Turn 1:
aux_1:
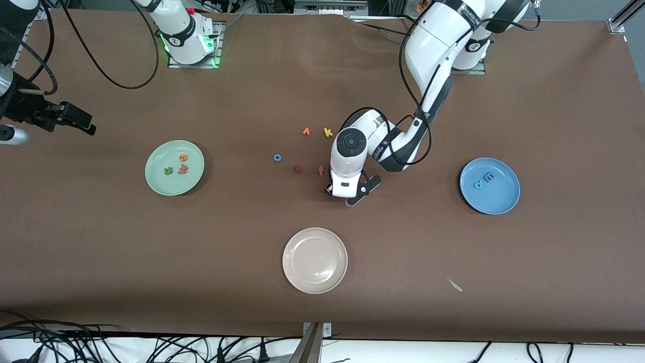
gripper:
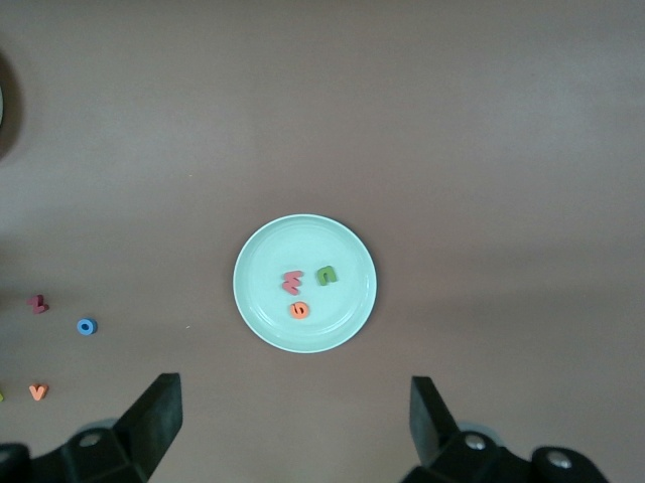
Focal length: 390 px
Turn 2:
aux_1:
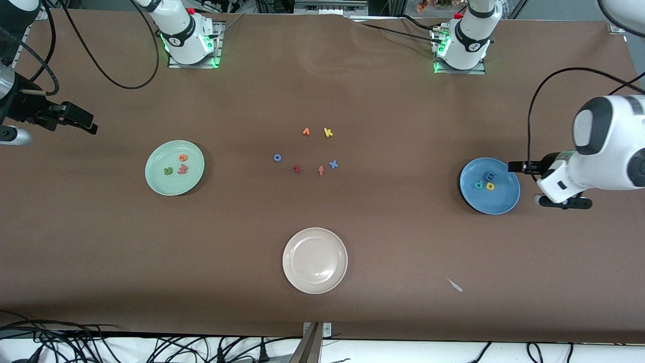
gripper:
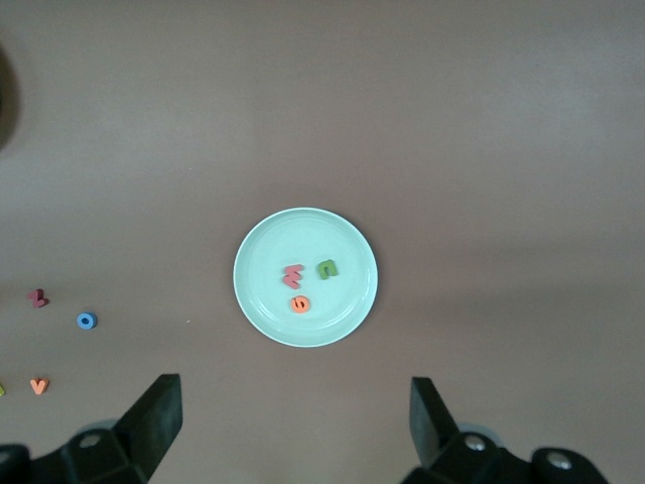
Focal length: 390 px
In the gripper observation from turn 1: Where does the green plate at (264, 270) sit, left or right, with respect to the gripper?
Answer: Left
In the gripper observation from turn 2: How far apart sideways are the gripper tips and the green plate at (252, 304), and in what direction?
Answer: Left: 9 centimeters
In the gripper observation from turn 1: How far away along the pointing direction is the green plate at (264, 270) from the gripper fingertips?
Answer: Approx. 39 centimeters
